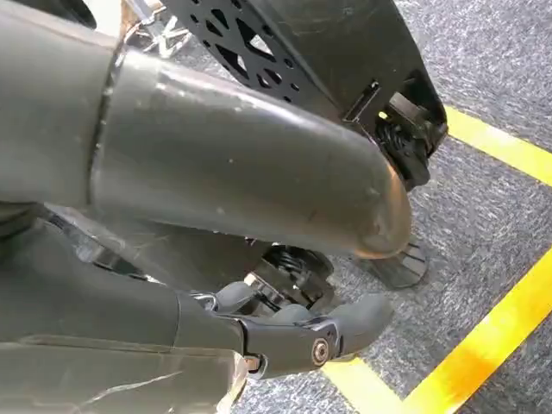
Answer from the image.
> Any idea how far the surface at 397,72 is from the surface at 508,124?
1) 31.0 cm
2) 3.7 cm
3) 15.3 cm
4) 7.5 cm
1) 31.0 cm
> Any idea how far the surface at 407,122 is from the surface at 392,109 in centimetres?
1.7 cm.
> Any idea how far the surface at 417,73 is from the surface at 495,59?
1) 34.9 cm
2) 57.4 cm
1) 34.9 cm
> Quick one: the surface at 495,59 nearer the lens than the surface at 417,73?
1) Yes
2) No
2) No
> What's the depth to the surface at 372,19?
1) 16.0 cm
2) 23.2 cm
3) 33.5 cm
2) 23.2 cm
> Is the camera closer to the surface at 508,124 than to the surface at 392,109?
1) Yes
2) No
2) No
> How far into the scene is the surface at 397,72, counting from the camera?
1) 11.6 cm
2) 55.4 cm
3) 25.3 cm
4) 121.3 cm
3) 25.3 cm
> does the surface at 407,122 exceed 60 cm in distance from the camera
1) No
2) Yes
1) No
